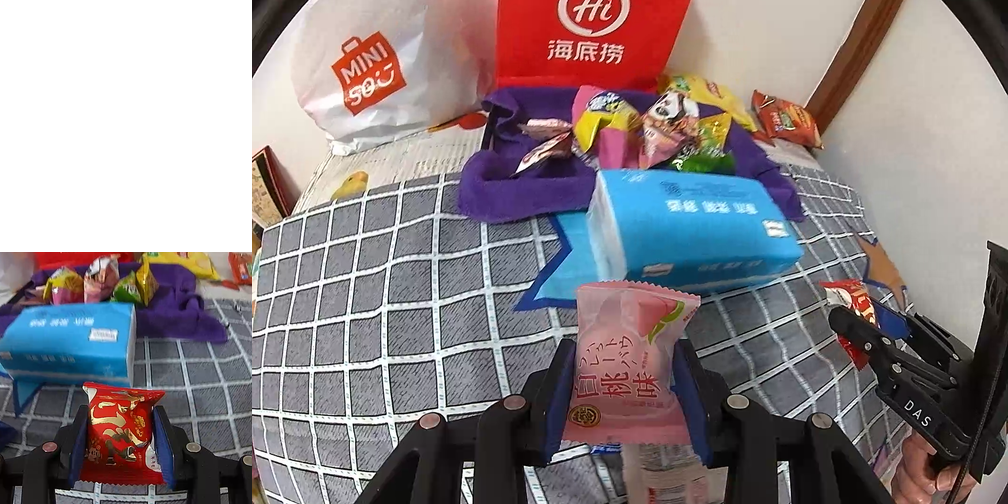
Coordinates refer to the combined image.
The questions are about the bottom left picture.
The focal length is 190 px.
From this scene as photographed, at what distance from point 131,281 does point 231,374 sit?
0.190m

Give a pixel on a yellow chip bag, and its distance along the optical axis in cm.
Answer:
(180,261), 35.6 cm

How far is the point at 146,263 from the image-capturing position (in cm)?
26.2

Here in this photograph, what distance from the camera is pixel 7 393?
0.211 metres

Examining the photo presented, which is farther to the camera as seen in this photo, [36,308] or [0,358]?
[36,308]

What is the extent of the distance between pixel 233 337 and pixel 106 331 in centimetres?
18.3

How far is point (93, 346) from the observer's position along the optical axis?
0.171 m

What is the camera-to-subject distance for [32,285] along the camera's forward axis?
35.4cm

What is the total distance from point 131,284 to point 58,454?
9.95 inches

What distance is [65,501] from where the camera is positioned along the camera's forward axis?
131mm

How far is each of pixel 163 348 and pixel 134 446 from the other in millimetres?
168

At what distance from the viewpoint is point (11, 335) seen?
191 mm

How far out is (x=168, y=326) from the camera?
238mm

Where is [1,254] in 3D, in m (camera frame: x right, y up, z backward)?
(-0.294, 0.284, -0.312)

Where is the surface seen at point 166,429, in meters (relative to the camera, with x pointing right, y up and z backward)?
(0.020, -0.025, -0.090)

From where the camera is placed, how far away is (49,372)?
0.646ft

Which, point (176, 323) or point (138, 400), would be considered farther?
point (176, 323)

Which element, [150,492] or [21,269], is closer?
[150,492]
